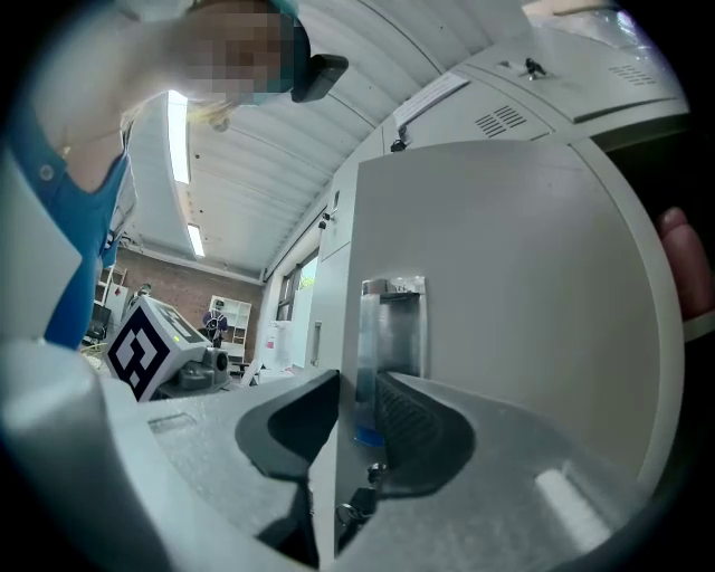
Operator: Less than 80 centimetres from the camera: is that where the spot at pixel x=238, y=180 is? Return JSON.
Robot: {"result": false}
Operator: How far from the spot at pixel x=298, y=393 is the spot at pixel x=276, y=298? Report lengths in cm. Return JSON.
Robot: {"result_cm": 403.5}
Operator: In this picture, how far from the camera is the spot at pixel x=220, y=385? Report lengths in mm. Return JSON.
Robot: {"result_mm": 119}
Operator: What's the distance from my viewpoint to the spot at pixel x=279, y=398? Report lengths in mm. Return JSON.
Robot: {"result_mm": 62}
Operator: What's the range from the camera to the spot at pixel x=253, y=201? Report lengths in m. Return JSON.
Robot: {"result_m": 1.987}
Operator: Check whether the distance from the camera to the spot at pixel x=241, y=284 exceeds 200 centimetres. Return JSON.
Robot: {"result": true}
